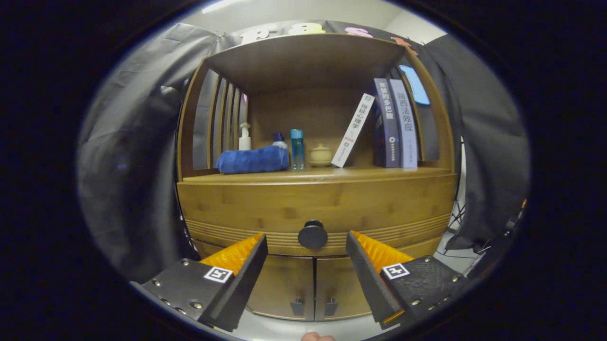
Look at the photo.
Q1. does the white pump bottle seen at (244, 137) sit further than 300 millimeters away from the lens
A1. Yes.

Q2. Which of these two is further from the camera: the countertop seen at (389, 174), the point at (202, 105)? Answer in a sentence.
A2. The farther one is the point at (202, 105).

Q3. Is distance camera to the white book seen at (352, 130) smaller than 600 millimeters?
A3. Yes.

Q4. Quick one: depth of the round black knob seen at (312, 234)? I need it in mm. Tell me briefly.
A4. About 198 millimeters.

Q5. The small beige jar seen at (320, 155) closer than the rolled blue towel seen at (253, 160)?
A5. No.

